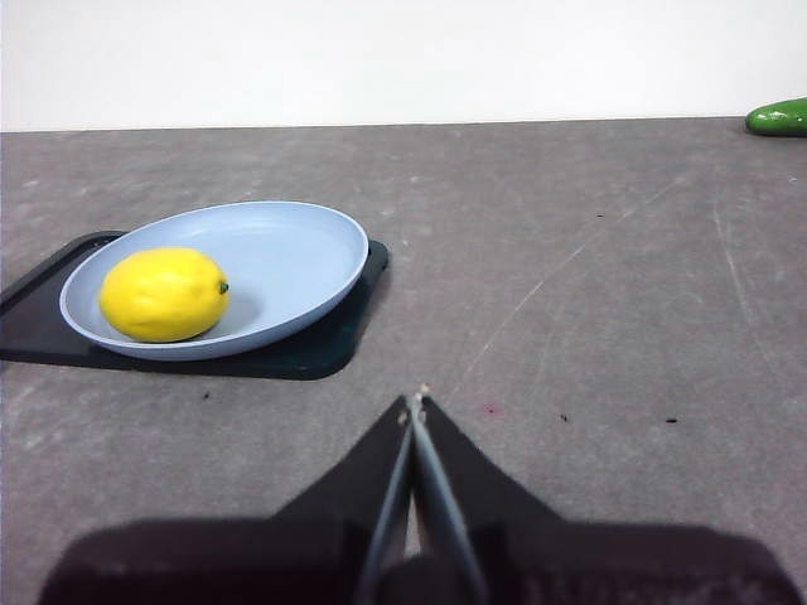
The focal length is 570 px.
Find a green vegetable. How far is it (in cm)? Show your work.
Pixel: (777, 116)
Opposite edges: (775, 102), (775, 136)
Size in the image = 136 - 102 = 34 px
Real size ~ 3.7 cm
Distance from the camera = focal length * real size / size in the image = 570 * 3.7 / 34 = 62.0 cm
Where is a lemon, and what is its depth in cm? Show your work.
Pixel: (165, 293)
Opposite edges: (163, 247), (163, 342)
Size in the image = 342 - 247 = 95 px
Real size ~ 5.6 cm
Distance from the camera = focal length * real size / size in the image = 570 * 5.6 / 95 = 33.6 cm
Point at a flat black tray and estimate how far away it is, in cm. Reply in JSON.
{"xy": [315, 347], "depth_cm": 34.6}
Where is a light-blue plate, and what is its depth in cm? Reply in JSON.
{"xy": [290, 252], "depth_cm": 43.2}
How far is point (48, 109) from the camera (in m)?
0.79
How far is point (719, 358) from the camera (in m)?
0.33
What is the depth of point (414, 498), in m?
0.12
